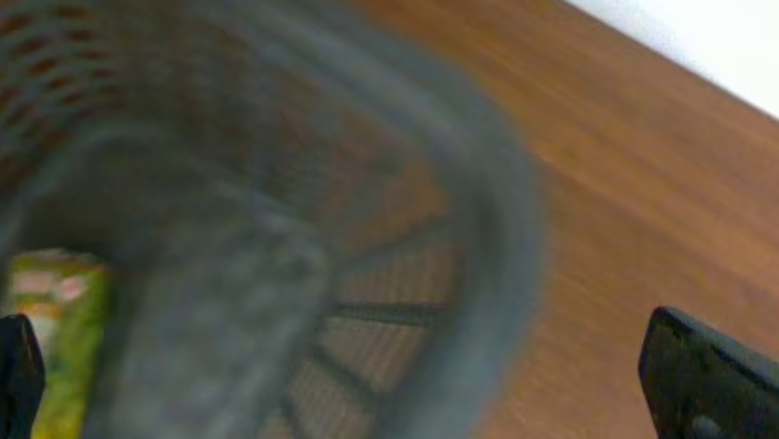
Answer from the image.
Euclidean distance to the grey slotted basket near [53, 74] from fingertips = 34.0 centimeters
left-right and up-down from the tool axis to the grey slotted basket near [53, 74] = 18.1 centimeters to the left and 6.3 centimeters down
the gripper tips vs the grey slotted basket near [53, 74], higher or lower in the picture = lower
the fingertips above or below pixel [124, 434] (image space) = above
